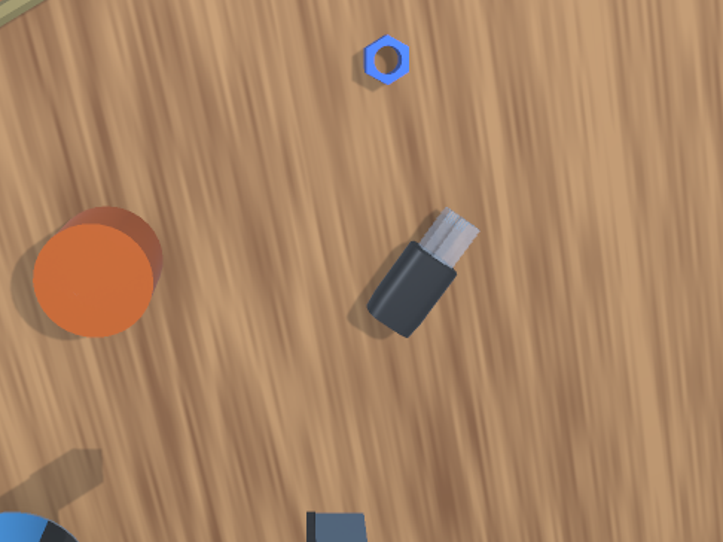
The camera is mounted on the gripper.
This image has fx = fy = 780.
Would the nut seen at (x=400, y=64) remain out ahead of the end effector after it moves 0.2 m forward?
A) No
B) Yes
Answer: A)
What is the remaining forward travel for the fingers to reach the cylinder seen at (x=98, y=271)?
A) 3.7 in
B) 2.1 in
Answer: A)
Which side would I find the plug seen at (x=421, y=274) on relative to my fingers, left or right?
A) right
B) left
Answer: A)
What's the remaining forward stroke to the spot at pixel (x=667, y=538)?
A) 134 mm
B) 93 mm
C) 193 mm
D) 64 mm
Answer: A)
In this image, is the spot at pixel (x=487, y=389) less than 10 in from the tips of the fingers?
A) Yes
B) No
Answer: A)
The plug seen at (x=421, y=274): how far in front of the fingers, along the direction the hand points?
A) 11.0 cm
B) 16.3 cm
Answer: A)
